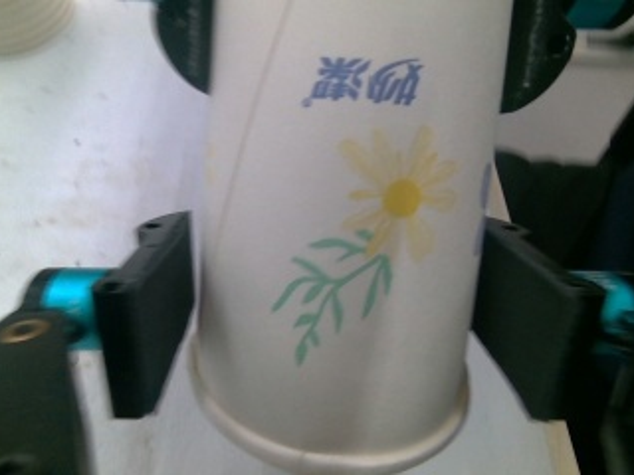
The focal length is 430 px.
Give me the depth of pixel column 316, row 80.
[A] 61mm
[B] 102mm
A
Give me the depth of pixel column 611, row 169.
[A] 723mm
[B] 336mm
B
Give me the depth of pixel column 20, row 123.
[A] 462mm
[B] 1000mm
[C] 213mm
C
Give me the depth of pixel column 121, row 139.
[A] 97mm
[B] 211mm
B
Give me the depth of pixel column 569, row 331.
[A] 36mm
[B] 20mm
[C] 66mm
C
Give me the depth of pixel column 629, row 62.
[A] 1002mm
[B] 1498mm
A
